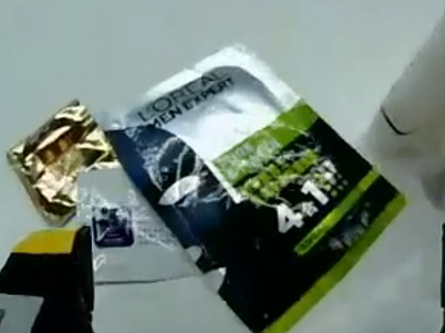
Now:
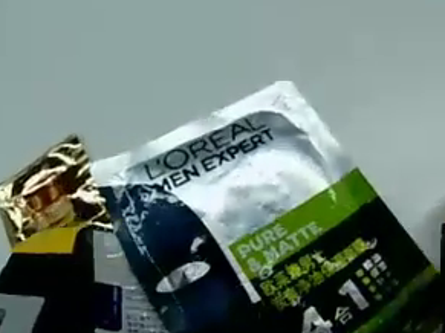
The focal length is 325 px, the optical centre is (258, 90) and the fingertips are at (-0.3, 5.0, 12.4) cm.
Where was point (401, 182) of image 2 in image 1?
[339, 109]
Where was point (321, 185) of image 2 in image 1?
[276, 113]
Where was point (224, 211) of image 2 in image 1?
[204, 137]
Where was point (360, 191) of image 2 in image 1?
[306, 116]
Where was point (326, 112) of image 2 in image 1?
[273, 62]
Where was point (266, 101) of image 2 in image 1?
[226, 58]
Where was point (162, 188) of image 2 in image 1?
[154, 126]
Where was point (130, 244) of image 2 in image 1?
[133, 170]
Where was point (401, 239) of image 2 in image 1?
[345, 149]
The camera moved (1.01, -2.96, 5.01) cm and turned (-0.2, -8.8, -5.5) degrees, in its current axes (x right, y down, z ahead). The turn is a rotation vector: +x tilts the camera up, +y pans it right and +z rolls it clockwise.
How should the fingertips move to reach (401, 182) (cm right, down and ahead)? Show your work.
Same point in image 1: (339, 109)
Lens distortion: too large to triangulate
Depth: about 15.5 cm
Right of the camera: about 7.5 cm
Down from the camera: about 4.8 cm
From the fingertips = (right, down, depth) - fingertips = (7.5, 4.8, 15.5) - (-0.3, 5.0, 12.4) = (7.8, -0.2, 3.1) cm
Between the fingers? no
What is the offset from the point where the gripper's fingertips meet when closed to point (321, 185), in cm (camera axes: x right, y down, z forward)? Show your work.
Same point in image 1: (276, 113)
Lens distortion: small
Without the rotation = (276, 113) rotated by (0.2, 8.8, 5.5) degrees = (325, 116)
Disparity in y = 116 - 185 = -69 px
Pixels from centre = 116 - 90 = 26 px
Depth = (focal length * move down - pixels from centre * move ahead) / disparity = (325 * (-2.96) - 26 * 5.01) / (-69) = (-962 - 130.26) / (-69) = -1092.26 / (-69) = 15.8 cm
Right of the camera: about 3.2 cm
Down from the camera: about 4.8 cm
From the fingertips = (right, down, depth) - fingertips = (3.2, 4.8, 15.8) - (-0.3, 5.0, 12.4) = (3.5, -0.2, 3.4) cm
Between the fingers? no
